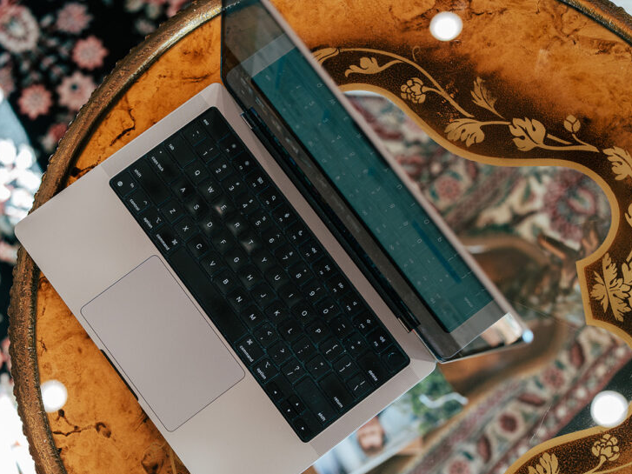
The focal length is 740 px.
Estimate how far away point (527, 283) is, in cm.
67.2
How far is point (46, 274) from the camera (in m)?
0.640
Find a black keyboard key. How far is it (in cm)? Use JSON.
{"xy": [207, 295], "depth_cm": 63.4}
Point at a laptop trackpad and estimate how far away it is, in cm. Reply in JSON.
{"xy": [162, 343], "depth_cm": 63.5}
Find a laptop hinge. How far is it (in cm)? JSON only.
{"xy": [329, 219], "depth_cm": 63.8}
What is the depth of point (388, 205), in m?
0.574
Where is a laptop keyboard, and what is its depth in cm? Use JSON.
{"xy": [260, 273], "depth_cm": 63.7}
